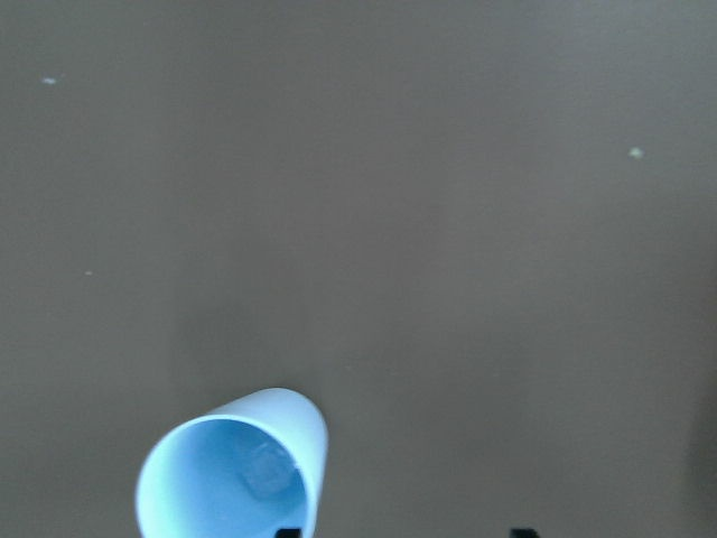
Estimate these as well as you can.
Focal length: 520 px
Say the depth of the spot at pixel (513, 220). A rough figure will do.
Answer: 27 cm
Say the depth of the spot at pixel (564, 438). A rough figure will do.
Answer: 28 cm
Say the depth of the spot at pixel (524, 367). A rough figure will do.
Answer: 28 cm
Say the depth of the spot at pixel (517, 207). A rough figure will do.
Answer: 27 cm
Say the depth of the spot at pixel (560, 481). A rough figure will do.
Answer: 28 cm
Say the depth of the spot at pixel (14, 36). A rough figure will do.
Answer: 30 cm
